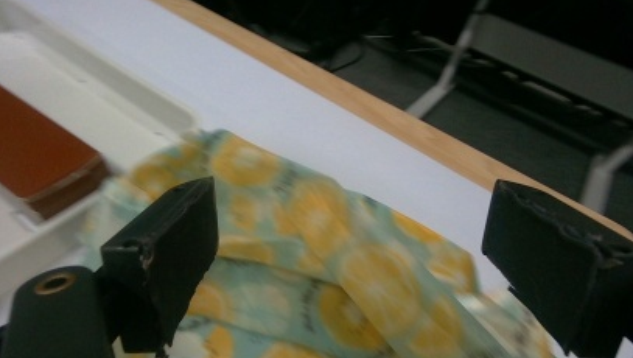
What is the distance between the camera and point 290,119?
0.359 metres

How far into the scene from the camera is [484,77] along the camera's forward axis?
1.875m

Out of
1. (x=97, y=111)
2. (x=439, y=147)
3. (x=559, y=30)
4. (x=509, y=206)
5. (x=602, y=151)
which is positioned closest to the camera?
(x=509, y=206)

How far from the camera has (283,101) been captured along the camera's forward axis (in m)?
0.378

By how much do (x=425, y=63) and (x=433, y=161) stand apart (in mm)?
1693

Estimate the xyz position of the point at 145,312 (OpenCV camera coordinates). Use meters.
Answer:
(-0.033, 0.025, 0.064)

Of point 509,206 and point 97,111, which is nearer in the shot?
point 509,206

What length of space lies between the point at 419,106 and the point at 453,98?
27.5 cm

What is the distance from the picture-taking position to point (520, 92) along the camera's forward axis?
72.41 inches

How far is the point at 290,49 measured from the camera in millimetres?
1670

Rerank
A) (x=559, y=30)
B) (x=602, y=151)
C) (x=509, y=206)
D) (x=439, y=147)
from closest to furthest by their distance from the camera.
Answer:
(x=509, y=206), (x=439, y=147), (x=559, y=30), (x=602, y=151)

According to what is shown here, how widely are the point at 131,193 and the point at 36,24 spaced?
0.320 meters

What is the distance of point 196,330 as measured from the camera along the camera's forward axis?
207 mm

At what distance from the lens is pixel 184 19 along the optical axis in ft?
1.518

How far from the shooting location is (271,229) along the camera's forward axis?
0.226 meters

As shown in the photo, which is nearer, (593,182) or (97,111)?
(97,111)

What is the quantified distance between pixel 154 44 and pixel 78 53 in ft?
0.320

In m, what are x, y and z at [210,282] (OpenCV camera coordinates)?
(-0.070, 0.068, 0.222)

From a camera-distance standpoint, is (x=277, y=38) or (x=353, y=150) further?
(x=277, y=38)

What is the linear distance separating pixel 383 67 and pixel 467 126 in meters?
0.526

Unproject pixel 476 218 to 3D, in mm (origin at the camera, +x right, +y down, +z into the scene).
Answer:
(147, 37, 310)

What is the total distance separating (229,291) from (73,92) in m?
0.265

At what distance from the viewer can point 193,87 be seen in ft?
1.208
